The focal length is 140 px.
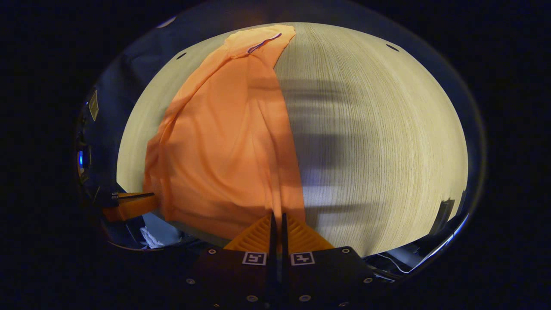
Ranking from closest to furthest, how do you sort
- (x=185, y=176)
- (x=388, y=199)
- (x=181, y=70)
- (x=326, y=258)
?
(x=326, y=258), (x=388, y=199), (x=185, y=176), (x=181, y=70)

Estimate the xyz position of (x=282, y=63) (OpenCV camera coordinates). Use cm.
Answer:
(1.0, -17.9, 17.8)

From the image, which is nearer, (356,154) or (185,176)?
(356,154)

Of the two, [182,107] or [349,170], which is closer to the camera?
[349,170]

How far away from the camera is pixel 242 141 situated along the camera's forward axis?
160 mm

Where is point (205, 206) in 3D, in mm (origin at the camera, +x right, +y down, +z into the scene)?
(-97, 75, 162)

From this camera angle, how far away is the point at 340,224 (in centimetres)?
12.7

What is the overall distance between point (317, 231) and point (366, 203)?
0.218 feet

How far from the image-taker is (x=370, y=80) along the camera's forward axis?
0.145m

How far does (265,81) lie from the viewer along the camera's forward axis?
0.168m

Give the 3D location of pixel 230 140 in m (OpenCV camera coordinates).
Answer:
(-0.056, -0.025, 0.164)

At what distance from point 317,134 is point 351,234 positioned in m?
0.141

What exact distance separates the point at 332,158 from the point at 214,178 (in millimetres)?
143

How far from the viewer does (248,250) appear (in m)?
0.077

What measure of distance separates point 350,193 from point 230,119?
0.587ft

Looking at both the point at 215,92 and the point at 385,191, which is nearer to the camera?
the point at 385,191

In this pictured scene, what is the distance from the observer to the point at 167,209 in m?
0.169

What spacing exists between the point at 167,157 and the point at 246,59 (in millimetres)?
242

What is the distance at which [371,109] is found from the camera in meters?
0.139

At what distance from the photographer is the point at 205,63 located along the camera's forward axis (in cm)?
19.2

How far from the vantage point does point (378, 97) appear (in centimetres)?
13.9

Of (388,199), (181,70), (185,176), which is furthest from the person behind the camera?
(181,70)

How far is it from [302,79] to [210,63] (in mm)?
193
